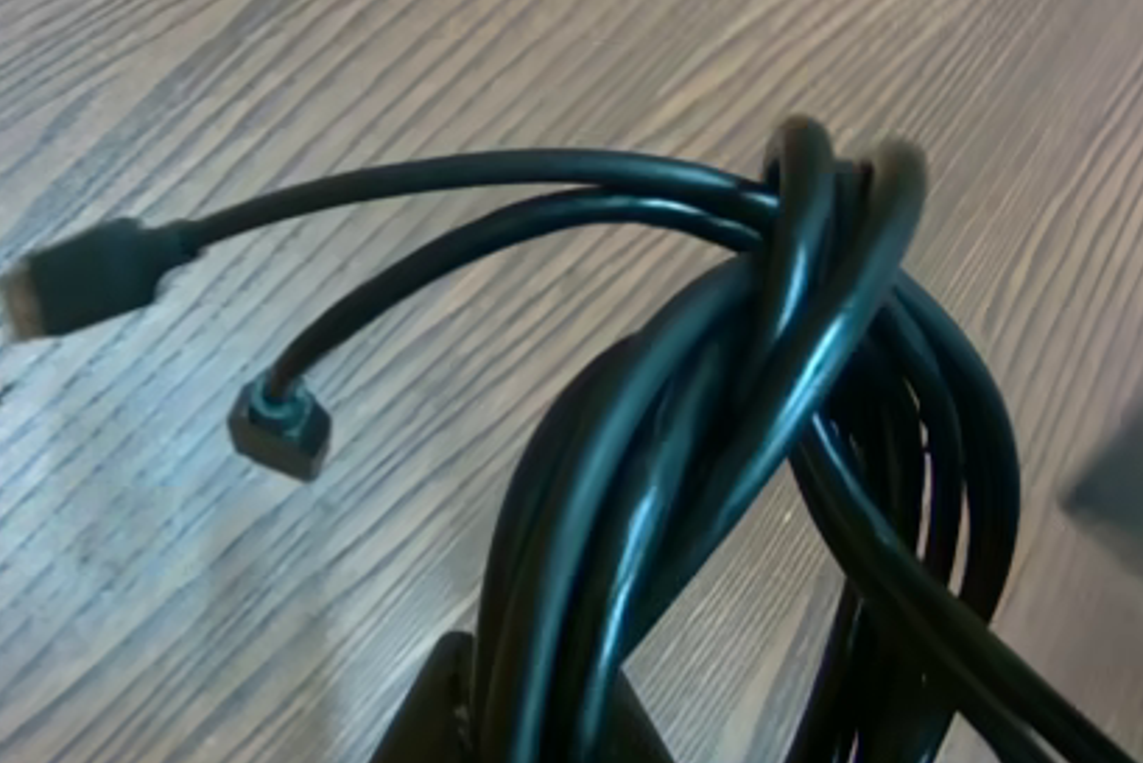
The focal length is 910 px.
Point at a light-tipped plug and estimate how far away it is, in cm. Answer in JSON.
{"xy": [82, 280], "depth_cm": 25.8}
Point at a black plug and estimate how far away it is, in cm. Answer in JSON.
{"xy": [280, 448], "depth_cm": 26.3}
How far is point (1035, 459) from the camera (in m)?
0.38
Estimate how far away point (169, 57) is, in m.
0.29
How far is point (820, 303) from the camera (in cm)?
9.0
